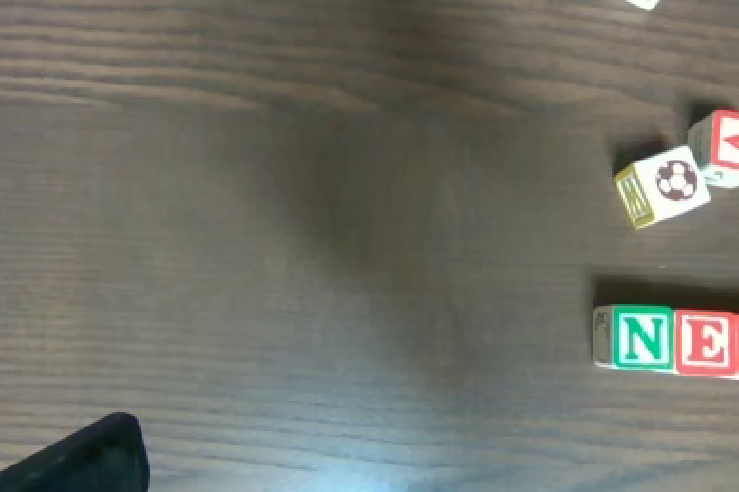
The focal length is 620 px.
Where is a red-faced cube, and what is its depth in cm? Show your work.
Pixel: (732, 135)
Edge pixels: (729, 111), (729, 187)
Apparent size = 187 − 111 = 76 px
Physical size ≈ 3.8 cm
Depth = focal length × physical size / apparent size = 620 × 3.8 / 76 = 31.0 cm
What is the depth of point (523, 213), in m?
0.322
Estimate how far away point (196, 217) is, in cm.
31.0
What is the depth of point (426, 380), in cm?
30.4
